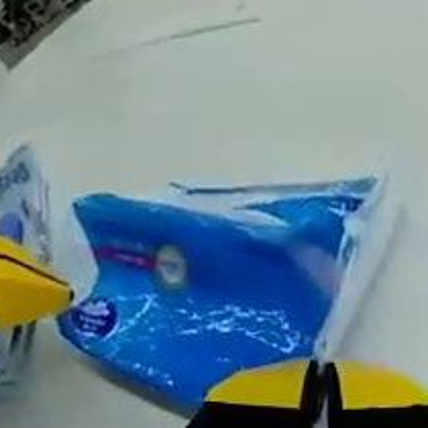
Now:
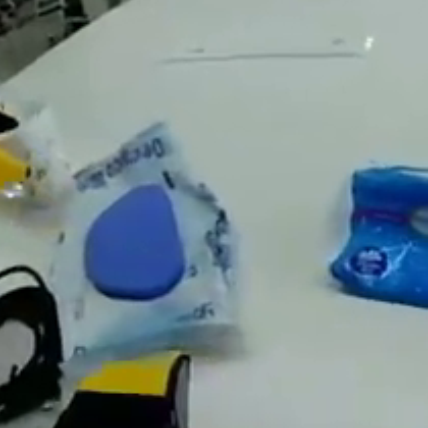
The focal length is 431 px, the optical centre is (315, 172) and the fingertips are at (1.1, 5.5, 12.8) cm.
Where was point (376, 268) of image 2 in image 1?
[100, 325]
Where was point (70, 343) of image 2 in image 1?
out of view
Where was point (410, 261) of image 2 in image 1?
[145, 320]
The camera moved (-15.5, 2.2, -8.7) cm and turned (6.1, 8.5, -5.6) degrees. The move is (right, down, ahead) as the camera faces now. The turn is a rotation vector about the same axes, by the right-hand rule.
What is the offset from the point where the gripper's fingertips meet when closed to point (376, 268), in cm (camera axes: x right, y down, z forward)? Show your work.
Match in image 1: (100, 325)
Lens distortion: significant, but it mostly cancels in the depth
With the camera's turn undone = (100, 325) rotated by (-6.1, -8.5, 5.6) degrees = (-19, 368)
Disparity in x = -19 - 376 = -395 px
Pixels from centre = -19 - 315 = -334 px
Depth = (focal length * move right - pixels from centre * move ahead) / disparity = (431 * (-15.5) - (-334) * (-8.7)) / (-395) = (-6680.5 - 2905.8) / (-395) = -9586.3 / (-395) = 24.3 cm
Right of the camera = (x - centre x) * depth / focal length = (376 - 315) * 24.3 / 431 = 3.4 cm
Down from the camera = (y - centre y) * depth / focal length = (268 - 172) * 24.3 / 431 = 5.4 cm
From the fingertips = (right, down, depth) - fingertips = (3.4, 5.4, 24.3) - (1.1, 5.5, 12.8) = (2.3, -0.1, 11.5) cm
Between the fingers? no
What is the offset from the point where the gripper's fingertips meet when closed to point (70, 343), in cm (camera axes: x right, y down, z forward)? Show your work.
Match in image 1: out of view, so can't triangulate
Depth by eye ≈ 20.8 cm
Right of the camera ≈ -14.4 cm
Down from the camera ≈ 10.0 cm
From the fingertips = (right, down, depth) - fingertips = (-14.4, 10.0, 20.8) - (1.1, 5.5, 12.8) = (-15.5, 4.5, 8.0) cm
Between the fingers? no
